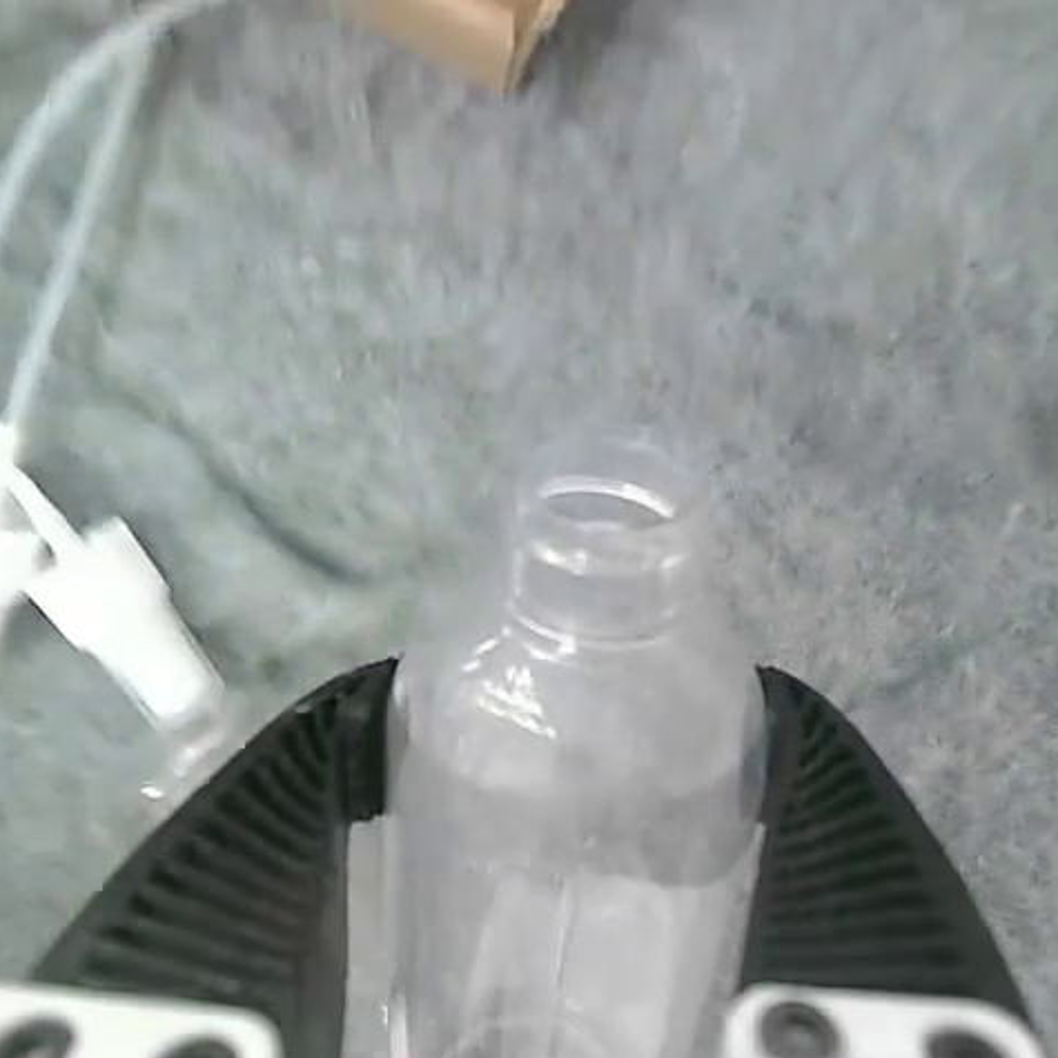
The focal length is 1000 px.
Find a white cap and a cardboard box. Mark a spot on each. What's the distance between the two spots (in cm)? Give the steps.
White cap: at (101, 591), depth ~ 21.0 cm
Cardboard box: at (482, 38), depth ~ 17.4 cm
Gap in the image plane ~ 12.7 cm
Depth gap = 21.0 - 17.4 = 3.6 cm
Distance = sqrt(gap in the image plane**2 + depth gap**2) = sqrt(12.7**2 + 3.6**2) = 13.2 cm
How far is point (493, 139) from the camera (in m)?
0.205
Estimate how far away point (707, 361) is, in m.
0.218
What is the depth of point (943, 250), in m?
0.216
